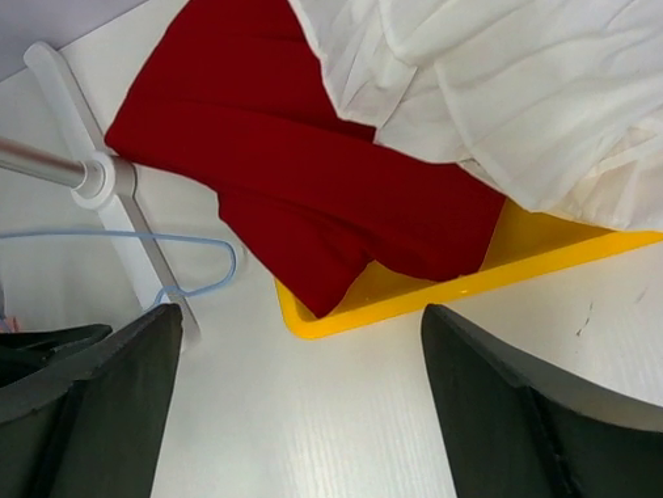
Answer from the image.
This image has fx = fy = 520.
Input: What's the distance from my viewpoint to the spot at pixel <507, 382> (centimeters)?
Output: I'd say 9.1 cm.
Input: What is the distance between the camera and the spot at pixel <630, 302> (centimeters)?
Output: 33.6 cm or so.
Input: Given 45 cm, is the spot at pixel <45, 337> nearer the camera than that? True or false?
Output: True
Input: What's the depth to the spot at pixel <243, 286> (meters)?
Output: Around 0.427 m.
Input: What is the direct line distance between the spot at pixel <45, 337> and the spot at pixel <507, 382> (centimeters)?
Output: 35.7 cm
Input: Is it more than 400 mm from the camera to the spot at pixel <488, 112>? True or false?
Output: False
